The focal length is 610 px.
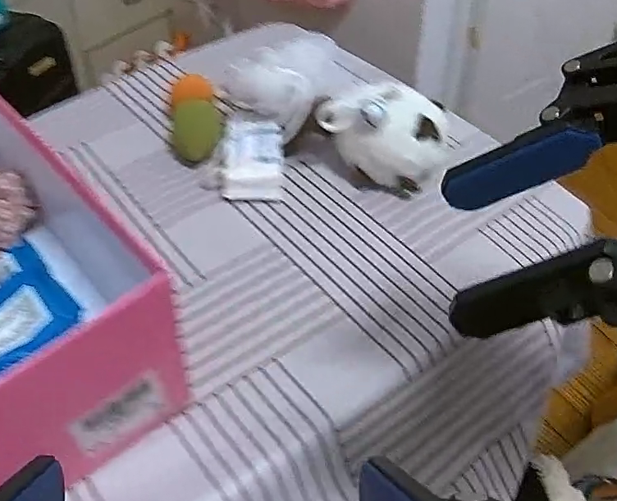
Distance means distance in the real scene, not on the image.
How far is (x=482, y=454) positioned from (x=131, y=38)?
1.296 meters

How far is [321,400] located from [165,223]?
177 mm

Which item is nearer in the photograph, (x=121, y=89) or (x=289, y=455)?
(x=289, y=455)

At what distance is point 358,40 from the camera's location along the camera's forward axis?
118.2cm

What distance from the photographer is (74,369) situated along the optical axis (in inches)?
9.27

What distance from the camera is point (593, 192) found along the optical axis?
1503 millimetres

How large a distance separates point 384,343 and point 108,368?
0.175m

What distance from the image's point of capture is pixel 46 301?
0.348 m

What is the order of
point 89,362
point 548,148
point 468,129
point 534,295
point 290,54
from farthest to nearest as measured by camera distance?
point 468,129 > point 290,54 > point 89,362 > point 548,148 > point 534,295

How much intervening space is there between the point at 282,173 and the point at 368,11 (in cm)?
77.2

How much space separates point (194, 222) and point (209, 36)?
1.076 meters

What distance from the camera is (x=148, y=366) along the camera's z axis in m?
0.272

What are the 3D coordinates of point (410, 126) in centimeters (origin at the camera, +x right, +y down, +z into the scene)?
(7.4, -8.8, 42.7)

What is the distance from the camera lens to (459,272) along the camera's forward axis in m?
0.409

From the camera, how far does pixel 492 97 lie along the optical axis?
1.287m

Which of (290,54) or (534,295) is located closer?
(534,295)

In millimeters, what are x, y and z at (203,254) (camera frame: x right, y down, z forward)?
(-70, 2, 409)

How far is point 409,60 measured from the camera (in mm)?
1119

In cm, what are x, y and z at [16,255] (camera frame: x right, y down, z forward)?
(-18.9, 0.0, 36.9)

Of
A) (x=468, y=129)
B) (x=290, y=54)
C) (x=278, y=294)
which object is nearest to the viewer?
(x=278, y=294)

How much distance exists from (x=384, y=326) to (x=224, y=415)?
113mm

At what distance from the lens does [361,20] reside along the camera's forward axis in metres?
1.140

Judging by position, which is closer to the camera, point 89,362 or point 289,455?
point 89,362
